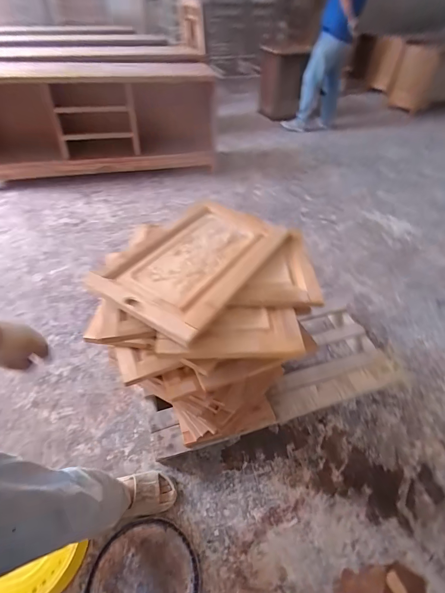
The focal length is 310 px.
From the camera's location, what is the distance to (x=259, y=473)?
105.2 cm

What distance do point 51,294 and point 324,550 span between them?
1.533 meters

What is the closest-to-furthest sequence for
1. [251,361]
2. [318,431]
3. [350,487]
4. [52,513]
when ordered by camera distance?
1. [52,513]
2. [251,361]
3. [350,487]
4. [318,431]

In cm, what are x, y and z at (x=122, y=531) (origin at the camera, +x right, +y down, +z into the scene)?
(-29.4, 69.1, 91.3)

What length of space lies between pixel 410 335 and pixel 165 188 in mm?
1945

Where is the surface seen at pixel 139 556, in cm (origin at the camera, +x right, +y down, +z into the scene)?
(-23.2, 72.7, 86.6)

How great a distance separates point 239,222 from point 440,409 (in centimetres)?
115.9

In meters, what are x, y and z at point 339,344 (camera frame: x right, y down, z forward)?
(0.524, 0.217, 1.388)

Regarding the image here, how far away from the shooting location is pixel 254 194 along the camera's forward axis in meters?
2.402

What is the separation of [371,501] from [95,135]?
8.502ft

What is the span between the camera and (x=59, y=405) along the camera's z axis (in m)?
1.185

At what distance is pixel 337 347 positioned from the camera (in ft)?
4.556

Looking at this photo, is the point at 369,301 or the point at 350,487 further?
the point at 369,301

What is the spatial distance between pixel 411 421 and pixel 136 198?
212.0cm

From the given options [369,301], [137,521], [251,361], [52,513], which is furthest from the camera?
[369,301]

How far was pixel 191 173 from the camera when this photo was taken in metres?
2.557

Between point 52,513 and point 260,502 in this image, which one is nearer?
point 52,513

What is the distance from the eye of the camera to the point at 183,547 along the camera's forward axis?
0.877 meters

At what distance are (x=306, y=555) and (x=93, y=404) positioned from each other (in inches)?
33.99

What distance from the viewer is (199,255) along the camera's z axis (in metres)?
0.826

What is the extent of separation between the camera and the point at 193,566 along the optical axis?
85.4cm

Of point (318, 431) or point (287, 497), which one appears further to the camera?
point (318, 431)

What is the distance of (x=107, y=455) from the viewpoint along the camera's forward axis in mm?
1072
